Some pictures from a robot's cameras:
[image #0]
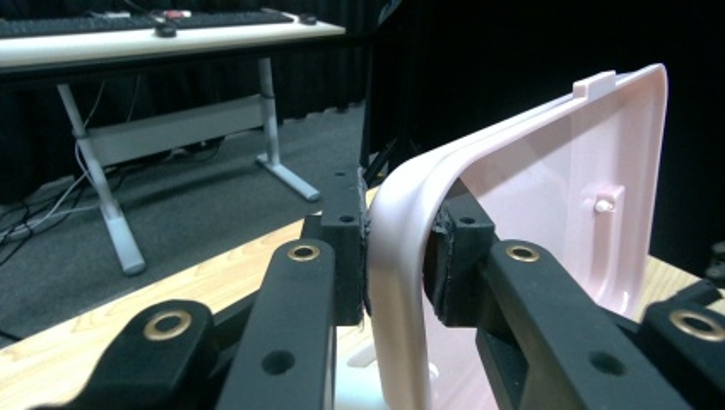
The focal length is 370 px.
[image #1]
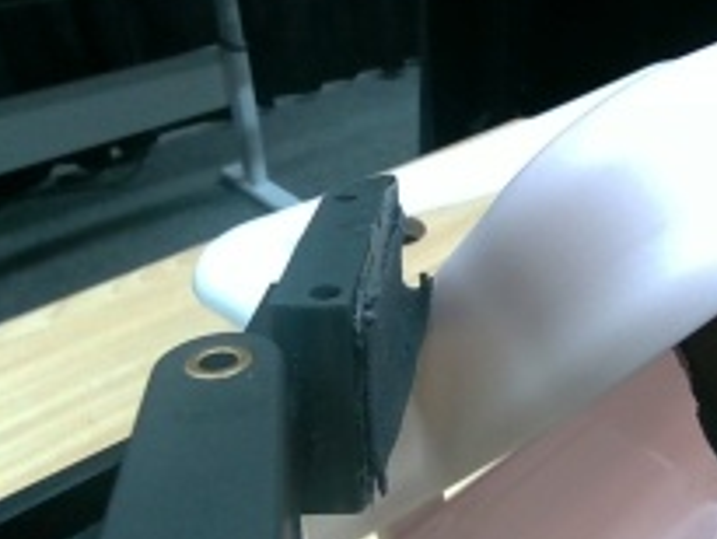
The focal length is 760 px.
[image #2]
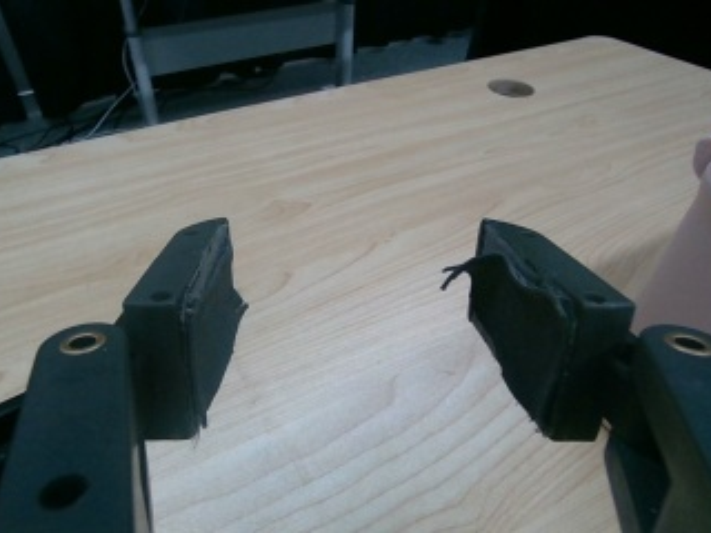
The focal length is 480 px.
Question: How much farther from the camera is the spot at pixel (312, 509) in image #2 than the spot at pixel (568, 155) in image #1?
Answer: 11.4 cm

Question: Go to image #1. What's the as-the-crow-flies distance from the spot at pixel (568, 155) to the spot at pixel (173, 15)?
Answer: ~223.9 cm

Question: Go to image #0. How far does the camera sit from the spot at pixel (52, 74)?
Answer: ~78.0 cm

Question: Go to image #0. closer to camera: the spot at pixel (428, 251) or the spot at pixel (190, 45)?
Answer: the spot at pixel (428, 251)

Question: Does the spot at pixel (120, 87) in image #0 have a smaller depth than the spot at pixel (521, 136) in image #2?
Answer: no

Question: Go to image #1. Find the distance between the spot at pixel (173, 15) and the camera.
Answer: ~215.8 cm

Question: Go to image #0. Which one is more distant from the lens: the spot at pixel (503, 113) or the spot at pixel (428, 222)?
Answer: the spot at pixel (503, 113)

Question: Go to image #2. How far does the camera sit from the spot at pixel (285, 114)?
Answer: ~47.4 cm

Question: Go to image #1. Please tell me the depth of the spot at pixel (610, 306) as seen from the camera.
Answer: ~8.4 cm

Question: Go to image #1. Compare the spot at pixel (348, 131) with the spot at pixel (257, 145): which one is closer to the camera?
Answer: the spot at pixel (257, 145)

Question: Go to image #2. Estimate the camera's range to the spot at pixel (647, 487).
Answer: ~6.8 cm

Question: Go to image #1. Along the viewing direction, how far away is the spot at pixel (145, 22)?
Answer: ~211.8 cm

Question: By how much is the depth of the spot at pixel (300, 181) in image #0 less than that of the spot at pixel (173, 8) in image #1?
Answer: 35.9 cm

